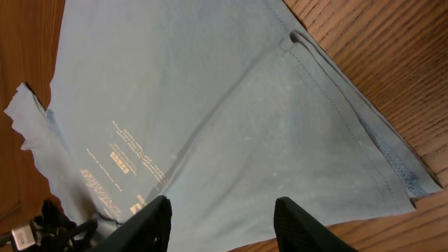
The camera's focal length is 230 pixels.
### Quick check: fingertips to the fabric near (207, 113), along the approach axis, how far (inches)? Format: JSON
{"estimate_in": 5.6}

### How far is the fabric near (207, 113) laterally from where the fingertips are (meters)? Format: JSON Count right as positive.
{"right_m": -0.016}

